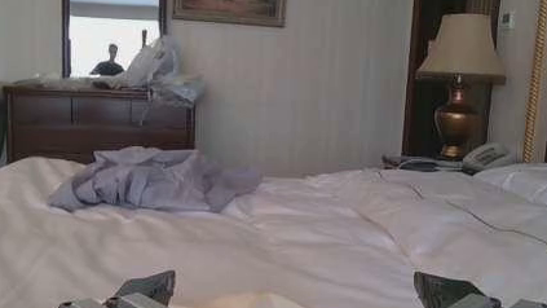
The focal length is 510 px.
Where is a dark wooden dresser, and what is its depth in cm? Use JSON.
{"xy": [60, 123], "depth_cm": 310.9}
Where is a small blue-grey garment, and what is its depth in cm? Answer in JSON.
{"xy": [135, 177], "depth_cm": 121.1}
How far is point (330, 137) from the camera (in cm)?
380.8
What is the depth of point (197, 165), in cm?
138.3
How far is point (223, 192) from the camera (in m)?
1.333
